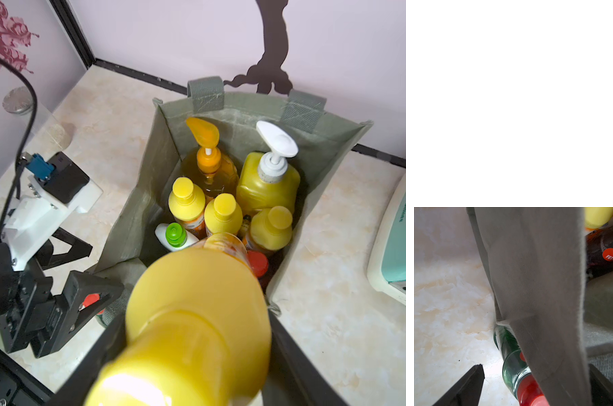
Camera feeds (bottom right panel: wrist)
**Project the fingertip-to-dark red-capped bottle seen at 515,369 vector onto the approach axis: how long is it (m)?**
around 0.034 meters

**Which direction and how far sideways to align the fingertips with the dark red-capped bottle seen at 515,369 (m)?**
left by 0.018 meters

